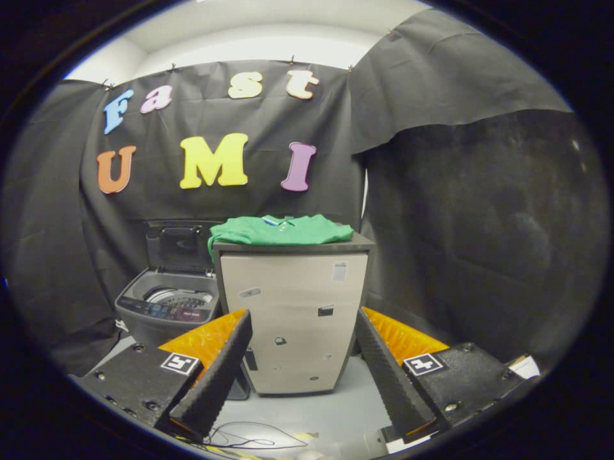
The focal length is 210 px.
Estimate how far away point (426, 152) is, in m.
0.585
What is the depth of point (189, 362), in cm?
6.2
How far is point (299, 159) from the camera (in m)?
1.025
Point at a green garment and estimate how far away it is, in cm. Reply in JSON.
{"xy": [246, 230], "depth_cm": 50.7}
